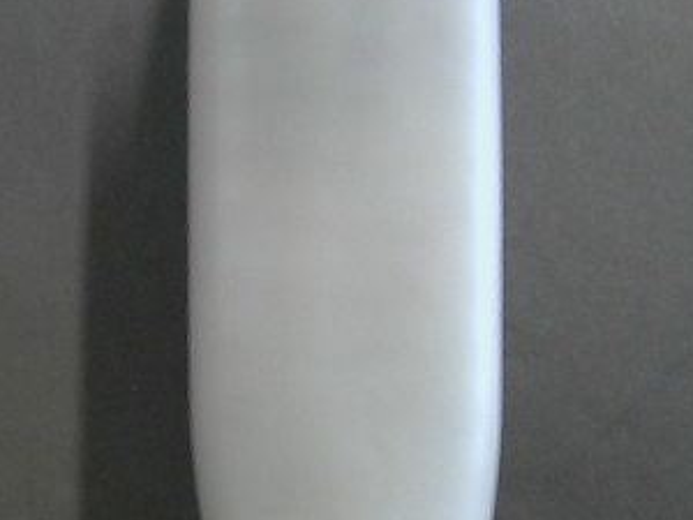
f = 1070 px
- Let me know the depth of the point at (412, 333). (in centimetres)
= 14.0
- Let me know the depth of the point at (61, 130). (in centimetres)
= 20.4
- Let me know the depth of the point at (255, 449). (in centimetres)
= 13.7
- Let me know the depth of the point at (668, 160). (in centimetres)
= 21.2
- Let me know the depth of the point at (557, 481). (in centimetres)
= 19.8
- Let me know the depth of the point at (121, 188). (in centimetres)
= 20.3
